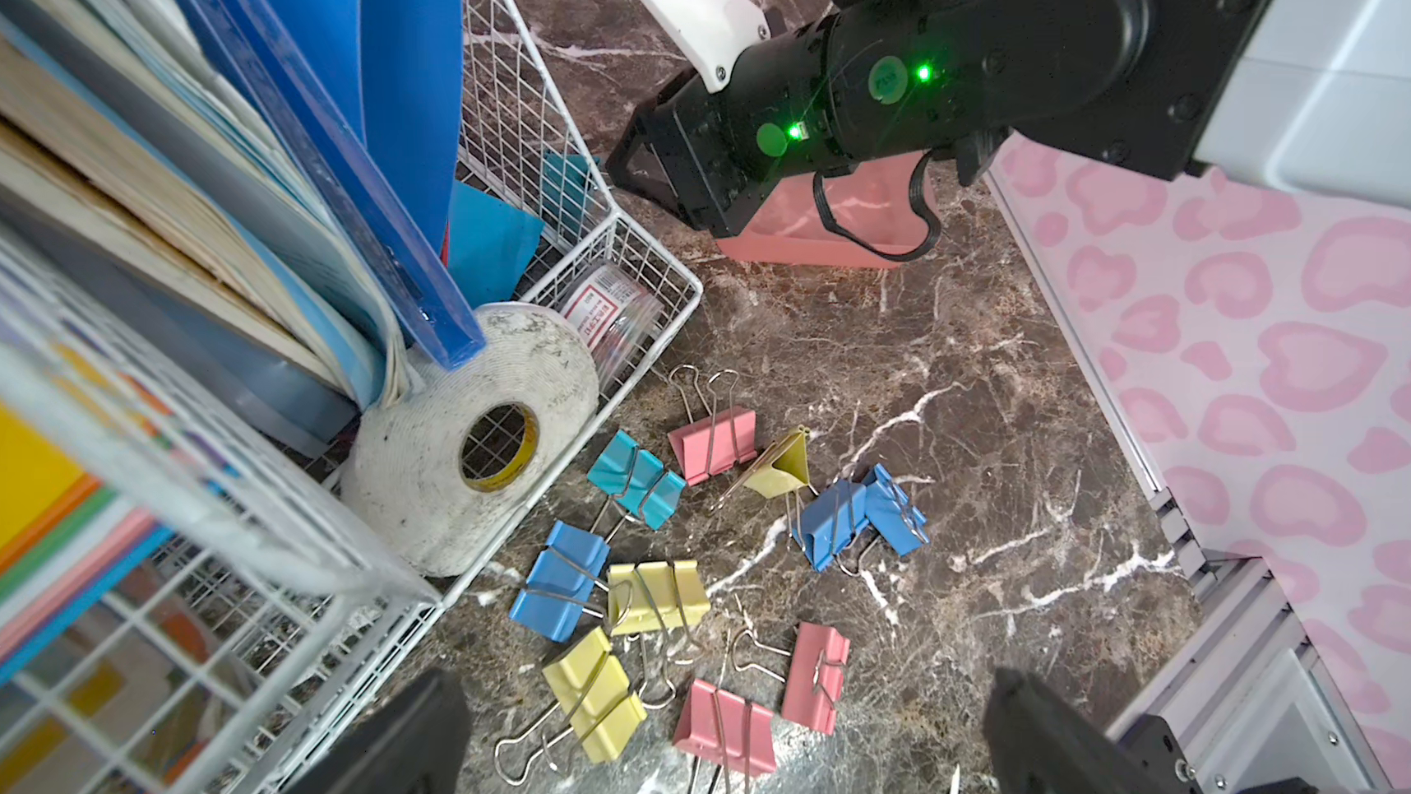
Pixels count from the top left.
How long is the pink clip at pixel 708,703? 0.054 m.
